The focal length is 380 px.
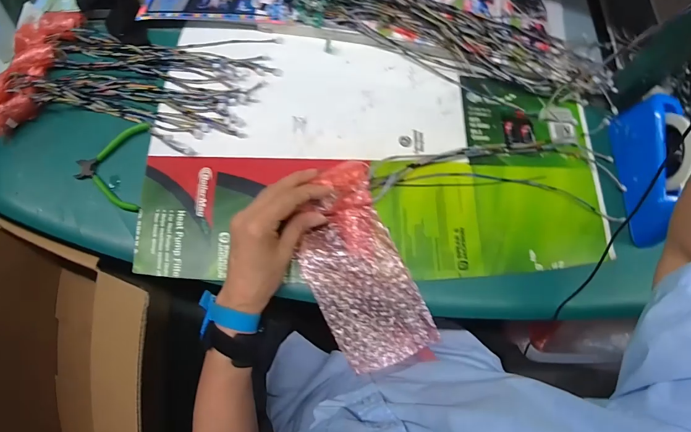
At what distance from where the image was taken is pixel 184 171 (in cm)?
40.9

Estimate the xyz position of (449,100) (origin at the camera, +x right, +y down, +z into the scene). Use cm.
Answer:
(12.8, -14.6, 45.1)

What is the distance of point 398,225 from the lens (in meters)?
0.408

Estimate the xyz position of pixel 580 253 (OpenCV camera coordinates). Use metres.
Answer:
(0.286, 0.054, 0.405)

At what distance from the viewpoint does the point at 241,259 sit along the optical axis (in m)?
0.337

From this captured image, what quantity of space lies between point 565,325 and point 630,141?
71.0cm

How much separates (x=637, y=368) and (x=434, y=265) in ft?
0.768

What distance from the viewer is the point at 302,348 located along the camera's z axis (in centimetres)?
54.1

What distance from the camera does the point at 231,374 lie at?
330mm

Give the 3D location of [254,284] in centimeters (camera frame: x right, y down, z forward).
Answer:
(-8.6, 6.3, 33.9)

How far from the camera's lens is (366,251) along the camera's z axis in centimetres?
39.2

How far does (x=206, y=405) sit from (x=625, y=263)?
0.523m

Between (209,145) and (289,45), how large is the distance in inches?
6.48

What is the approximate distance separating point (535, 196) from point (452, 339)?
23.0 centimetres

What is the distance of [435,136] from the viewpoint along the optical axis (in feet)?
1.433

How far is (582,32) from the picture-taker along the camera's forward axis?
452mm

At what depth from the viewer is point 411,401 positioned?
322 mm
